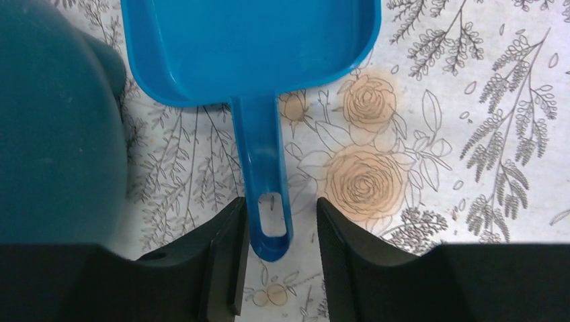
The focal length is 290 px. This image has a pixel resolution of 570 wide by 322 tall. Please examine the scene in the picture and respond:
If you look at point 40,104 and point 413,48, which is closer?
point 40,104

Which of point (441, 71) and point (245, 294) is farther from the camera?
point (245, 294)

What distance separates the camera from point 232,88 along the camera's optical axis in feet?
0.493

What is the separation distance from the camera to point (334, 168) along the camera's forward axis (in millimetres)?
150

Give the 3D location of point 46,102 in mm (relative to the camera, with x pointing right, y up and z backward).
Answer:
(-80, 21, -95)

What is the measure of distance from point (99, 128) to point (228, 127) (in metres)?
0.060

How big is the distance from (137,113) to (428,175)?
0.524 ft

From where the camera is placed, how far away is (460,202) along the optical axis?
14.4 cm

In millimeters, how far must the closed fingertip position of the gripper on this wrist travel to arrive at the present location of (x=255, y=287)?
55

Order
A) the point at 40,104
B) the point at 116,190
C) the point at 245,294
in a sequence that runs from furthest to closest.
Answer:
1. the point at 245,294
2. the point at 116,190
3. the point at 40,104

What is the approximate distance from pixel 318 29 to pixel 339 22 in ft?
0.034

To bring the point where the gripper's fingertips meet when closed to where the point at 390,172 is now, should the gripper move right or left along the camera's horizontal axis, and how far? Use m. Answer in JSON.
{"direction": "right", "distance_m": 0.055}

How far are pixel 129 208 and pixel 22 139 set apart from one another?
3.50 inches

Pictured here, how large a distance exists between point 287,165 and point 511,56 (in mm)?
119

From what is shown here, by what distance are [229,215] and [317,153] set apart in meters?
0.061

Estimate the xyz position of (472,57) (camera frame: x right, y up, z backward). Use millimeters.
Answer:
(89, 51, -137)

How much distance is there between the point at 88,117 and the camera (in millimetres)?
112

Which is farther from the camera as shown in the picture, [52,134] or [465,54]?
[465,54]

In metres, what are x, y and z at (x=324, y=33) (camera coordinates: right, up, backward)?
(0.019, 0.064, -0.141)

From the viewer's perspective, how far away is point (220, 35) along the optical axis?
0.149 meters

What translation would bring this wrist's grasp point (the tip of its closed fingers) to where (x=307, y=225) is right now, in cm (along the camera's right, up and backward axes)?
(1.3, -1.4, -0.6)

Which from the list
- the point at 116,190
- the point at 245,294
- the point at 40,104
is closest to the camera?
the point at 40,104

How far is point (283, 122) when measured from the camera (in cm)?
15.1

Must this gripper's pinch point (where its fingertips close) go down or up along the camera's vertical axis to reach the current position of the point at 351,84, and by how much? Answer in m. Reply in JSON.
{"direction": "up", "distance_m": 0.059}

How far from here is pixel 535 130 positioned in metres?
0.137

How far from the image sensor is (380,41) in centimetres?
14.2

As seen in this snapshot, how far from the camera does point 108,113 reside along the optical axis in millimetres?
127
